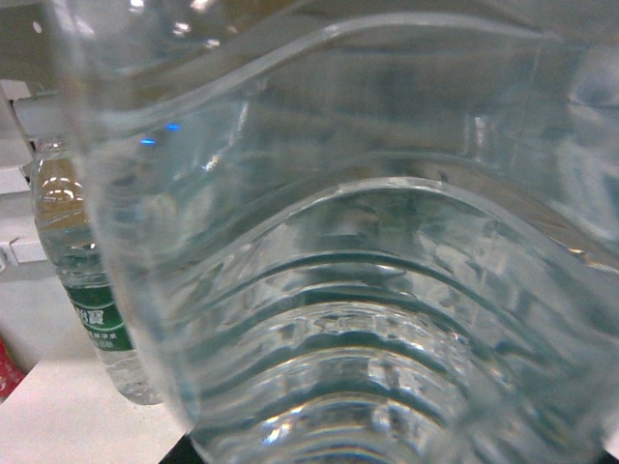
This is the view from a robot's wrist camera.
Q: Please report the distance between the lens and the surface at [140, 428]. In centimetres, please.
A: 28.2 centimetres
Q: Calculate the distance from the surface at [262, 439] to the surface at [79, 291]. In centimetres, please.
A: 20.2 centimetres
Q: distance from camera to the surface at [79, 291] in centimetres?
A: 24.2 centimetres
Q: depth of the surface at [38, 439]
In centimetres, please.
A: 28.4 centimetres
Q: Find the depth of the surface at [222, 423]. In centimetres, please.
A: 8.9 centimetres
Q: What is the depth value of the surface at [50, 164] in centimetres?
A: 22.2 centimetres
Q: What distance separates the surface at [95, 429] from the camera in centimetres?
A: 28.5 centimetres
